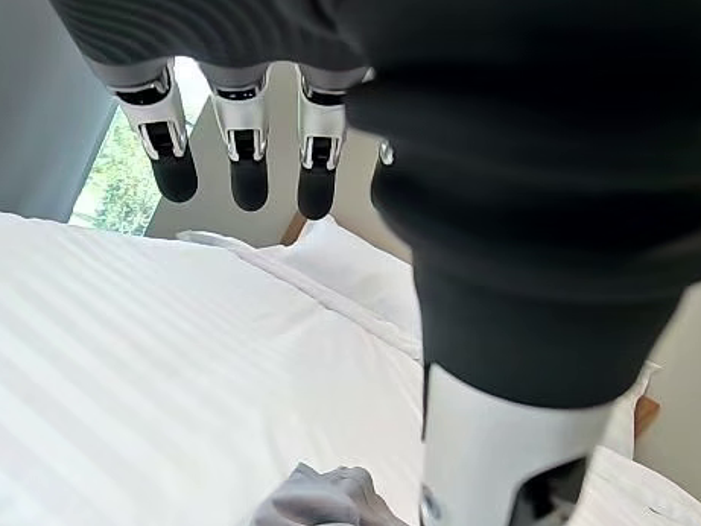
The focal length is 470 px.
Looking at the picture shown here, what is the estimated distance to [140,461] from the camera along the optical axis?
30.4 cm

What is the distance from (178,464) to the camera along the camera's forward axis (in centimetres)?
32.2

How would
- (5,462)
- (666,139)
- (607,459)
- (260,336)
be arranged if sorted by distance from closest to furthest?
(666,139)
(5,462)
(260,336)
(607,459)

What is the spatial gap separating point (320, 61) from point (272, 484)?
348 millimetres

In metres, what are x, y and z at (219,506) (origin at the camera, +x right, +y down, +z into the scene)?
(-0.087, 0.162, 0.302)

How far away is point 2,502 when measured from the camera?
21.6 centimetres

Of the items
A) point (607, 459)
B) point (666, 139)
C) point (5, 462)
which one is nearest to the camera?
point (666, 139)

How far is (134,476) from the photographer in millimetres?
286

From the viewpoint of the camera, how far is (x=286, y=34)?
0.079m

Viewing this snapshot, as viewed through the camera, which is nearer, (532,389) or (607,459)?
(532,389)

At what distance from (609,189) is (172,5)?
0.069m

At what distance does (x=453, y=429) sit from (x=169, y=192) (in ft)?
0.495

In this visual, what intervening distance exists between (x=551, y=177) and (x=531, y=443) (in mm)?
35

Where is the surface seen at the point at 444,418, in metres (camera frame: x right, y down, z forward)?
(0.014, 0.023, 0.069)

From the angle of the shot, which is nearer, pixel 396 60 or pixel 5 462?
pixel 396 60

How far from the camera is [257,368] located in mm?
539

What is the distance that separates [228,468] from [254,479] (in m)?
0.022

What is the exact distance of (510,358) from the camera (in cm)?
6.0

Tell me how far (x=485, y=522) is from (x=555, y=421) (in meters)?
0.020

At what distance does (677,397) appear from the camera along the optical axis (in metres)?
1.129

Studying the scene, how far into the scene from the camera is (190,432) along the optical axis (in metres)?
0.367

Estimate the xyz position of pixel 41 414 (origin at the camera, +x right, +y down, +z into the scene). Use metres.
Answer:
(-0.204, 0.100, 0.294)

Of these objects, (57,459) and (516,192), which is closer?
(516,192)
